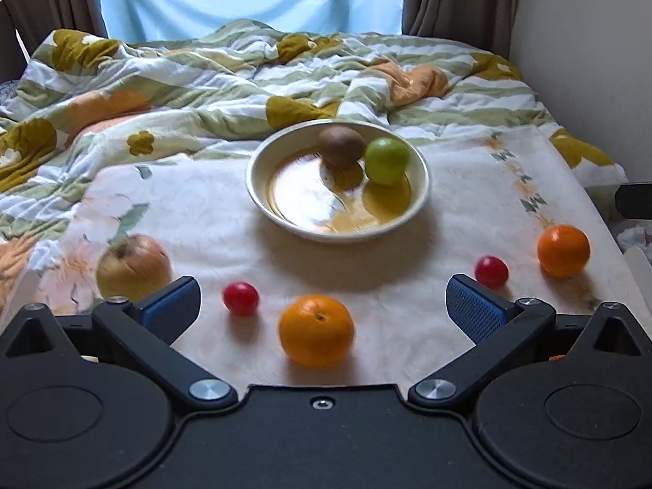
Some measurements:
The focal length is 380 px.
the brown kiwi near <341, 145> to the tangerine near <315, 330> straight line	0.229 meters.
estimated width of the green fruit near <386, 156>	0.047 meters.
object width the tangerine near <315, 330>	0.056 meters.
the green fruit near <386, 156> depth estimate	0.398 meters.
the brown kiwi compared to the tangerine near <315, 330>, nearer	The tangerine.
